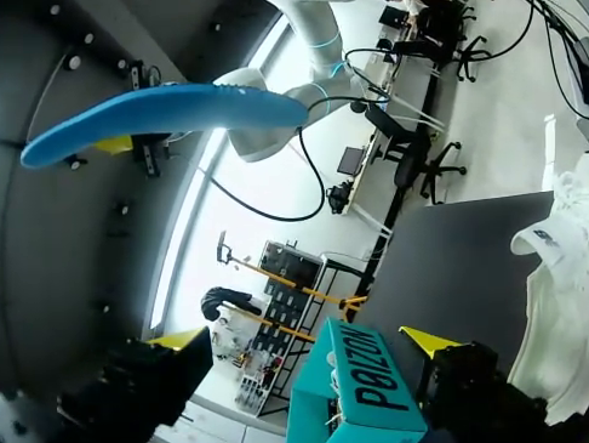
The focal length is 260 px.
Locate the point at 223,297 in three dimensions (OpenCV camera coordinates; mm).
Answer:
(-760, 803, 2564)

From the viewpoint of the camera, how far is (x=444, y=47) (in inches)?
71.43

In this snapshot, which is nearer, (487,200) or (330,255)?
(487,200)

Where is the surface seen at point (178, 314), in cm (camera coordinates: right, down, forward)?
(-177.6, 138.7, 342.0)

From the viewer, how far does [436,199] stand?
85.81 inches

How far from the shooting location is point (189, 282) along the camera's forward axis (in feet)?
11.12

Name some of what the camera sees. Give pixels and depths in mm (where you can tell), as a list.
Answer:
- shoe (578, 272)
- insole (160, 113)
- shoebox (362, 418): 279 mm

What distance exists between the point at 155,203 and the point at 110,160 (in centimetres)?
89.3

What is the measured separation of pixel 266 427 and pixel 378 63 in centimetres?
529.9

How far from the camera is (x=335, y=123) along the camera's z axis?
318.0cm

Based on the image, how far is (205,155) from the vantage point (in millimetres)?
3084

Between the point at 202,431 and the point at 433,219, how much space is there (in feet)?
10.68

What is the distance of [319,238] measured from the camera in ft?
10.55

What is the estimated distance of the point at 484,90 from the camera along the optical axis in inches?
66.21

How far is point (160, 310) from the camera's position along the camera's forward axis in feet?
10.18

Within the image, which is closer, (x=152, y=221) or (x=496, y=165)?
(x=496, y=165)

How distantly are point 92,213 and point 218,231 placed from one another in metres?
1.75

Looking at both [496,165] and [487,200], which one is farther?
[496,165]
